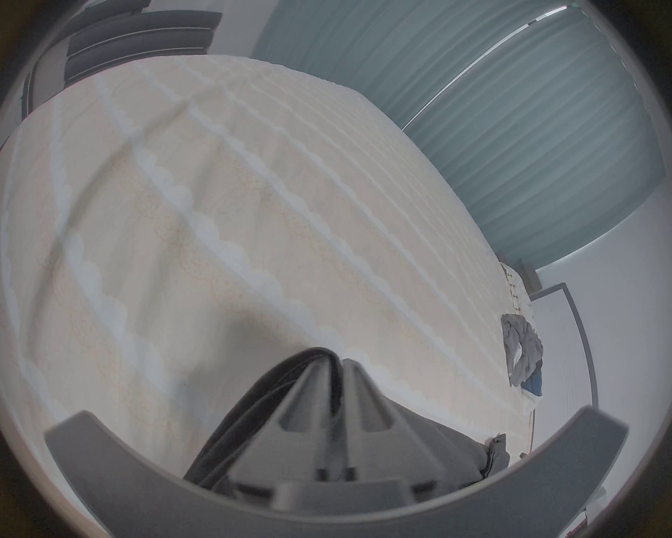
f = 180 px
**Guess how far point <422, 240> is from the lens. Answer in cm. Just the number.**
27.5

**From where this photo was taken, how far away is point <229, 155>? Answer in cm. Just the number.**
13.1

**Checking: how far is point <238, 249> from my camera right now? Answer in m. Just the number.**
0.110

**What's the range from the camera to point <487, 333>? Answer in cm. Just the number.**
32.0

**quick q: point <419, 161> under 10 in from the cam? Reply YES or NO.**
NO.

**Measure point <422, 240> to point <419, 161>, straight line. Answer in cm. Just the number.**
52.5

